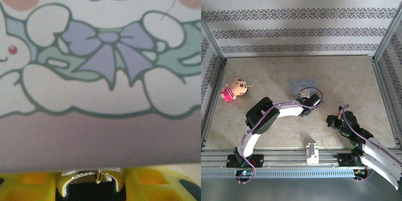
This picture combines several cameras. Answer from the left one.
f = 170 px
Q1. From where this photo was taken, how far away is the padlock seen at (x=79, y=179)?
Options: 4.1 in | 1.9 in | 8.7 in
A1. 4.1 in

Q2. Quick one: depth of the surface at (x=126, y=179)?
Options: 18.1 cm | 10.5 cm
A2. 10.5 cm

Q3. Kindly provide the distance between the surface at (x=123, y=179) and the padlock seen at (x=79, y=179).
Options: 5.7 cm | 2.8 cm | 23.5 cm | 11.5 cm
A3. 2.8 cm

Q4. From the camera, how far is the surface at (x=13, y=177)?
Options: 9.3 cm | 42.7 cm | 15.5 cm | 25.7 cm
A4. 9.3 cm

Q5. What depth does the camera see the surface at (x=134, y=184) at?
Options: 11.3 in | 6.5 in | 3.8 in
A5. 3.8 in

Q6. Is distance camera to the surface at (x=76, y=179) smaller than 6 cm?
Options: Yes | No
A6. No

